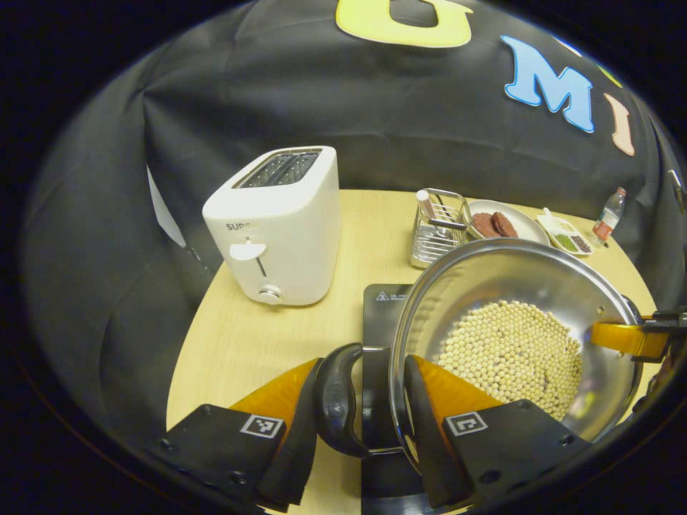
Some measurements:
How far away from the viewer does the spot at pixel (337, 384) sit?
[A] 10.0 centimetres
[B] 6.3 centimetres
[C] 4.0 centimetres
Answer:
[A]
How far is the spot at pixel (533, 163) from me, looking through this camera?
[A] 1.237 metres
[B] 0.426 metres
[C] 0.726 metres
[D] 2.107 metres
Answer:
[B]
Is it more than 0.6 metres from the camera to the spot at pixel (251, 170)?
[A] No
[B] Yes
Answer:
[A]
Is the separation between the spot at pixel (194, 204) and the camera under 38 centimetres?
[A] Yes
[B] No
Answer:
[B]
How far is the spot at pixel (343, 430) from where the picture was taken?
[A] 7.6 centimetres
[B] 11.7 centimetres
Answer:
[A]
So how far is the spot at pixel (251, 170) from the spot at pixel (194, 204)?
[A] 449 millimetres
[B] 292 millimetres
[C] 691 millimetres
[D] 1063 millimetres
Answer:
[A]
